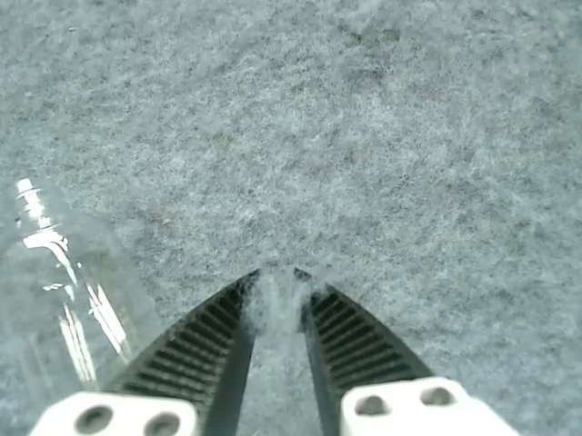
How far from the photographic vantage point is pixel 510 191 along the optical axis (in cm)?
16.6

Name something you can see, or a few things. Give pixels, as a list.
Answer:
- topless clear bottle (55, 300)

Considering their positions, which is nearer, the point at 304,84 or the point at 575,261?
the point at 575,261

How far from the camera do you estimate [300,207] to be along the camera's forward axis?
0.553 ft

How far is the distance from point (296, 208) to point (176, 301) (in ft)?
0.196

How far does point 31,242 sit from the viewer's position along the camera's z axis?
0.557ft

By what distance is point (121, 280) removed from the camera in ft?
0.537

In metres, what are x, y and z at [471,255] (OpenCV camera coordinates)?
(0.070, 0.015, 0.160)

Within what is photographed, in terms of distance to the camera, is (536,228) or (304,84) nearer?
(536,228)

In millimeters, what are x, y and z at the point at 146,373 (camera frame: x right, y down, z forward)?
(-31, 34, 90)

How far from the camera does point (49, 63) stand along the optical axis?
194 mm

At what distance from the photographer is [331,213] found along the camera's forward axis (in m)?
0.167

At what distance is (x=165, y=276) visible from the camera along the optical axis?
0.163 m

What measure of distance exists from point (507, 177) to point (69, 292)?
0.182 meters

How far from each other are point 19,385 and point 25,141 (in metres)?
0.103

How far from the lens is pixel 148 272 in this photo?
0.164 metres

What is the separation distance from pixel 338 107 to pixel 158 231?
0.093 m

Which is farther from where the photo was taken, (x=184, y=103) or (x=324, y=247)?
(x=184, y=103)
